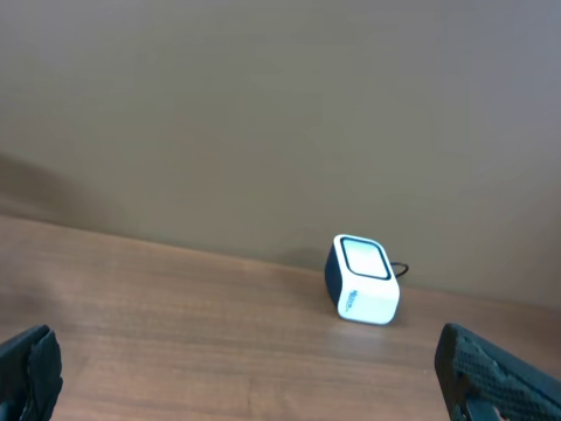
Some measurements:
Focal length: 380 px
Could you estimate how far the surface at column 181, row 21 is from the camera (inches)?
Its depth is about 20.7 in.

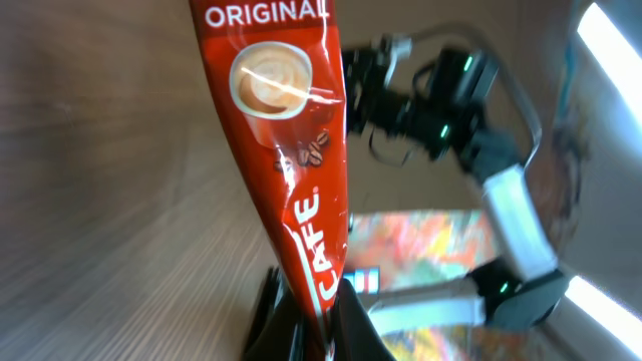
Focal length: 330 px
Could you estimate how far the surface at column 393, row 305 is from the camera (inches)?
Its depth is about 19.6 in.

